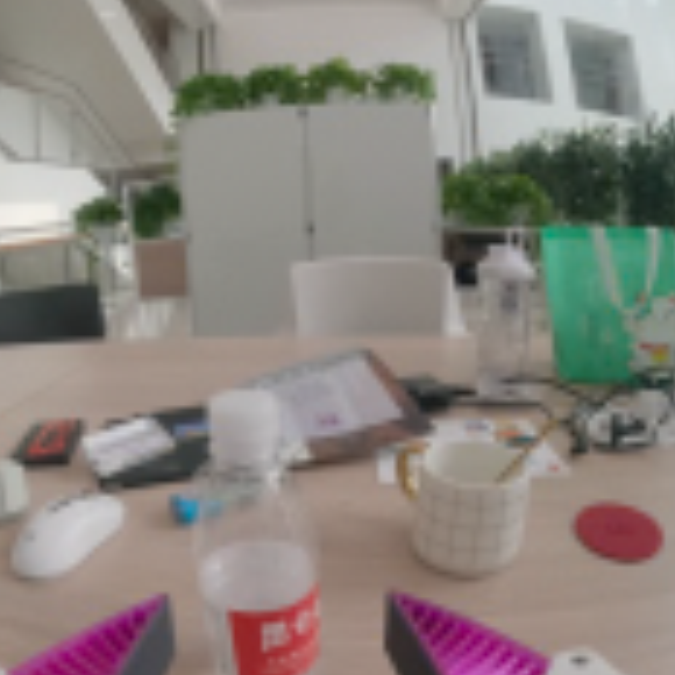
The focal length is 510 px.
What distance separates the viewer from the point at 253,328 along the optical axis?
3.18 metres

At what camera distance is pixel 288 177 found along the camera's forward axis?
296.5cm

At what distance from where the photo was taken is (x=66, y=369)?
3.028 ft

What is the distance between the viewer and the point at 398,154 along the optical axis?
2931 millimetres

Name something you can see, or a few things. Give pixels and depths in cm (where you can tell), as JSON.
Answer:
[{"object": "small clear bottle", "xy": [264, 596]}, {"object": "red bottle cap", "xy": [619, 532], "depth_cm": 36.5}, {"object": "white mug", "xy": [474, 491], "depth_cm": 31.8}, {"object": "phone", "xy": [130, 456], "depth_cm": 49.8}, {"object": "green bag", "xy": [613, 299], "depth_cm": 70.8}]

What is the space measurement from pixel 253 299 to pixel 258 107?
1.23 m

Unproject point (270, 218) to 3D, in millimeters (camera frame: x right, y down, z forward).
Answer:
(-391, -732, 3020)

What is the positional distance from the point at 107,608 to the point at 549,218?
10.905 feet

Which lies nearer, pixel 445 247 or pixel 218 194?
pixel 218 194

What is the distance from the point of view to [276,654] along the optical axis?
0.667ft

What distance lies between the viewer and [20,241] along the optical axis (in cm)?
384.0

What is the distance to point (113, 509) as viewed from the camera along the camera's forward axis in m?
0.39

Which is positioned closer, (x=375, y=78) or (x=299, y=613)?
(x=299, y=613)

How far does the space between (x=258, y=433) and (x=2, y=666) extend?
244 mm

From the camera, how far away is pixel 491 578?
0.33m

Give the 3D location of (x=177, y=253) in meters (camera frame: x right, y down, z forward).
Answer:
(-1.001, -0.557, 3.104)

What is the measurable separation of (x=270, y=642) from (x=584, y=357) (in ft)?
2.30

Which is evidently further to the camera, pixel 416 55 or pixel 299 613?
pixel 416 55
